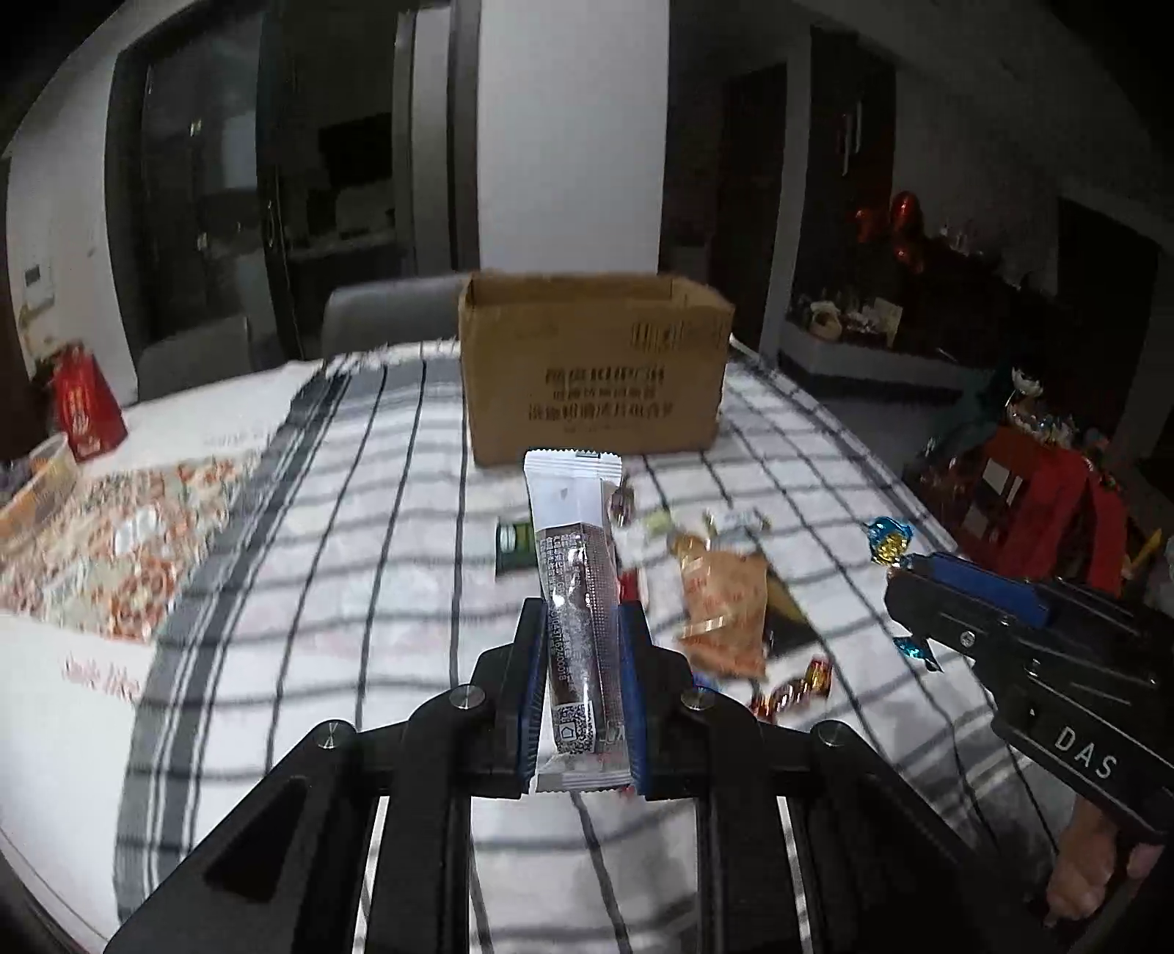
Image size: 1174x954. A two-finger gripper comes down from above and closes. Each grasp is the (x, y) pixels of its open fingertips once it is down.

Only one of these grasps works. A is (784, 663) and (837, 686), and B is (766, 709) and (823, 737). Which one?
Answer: A

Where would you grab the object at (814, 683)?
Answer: [[795, 652], [823, 713]]

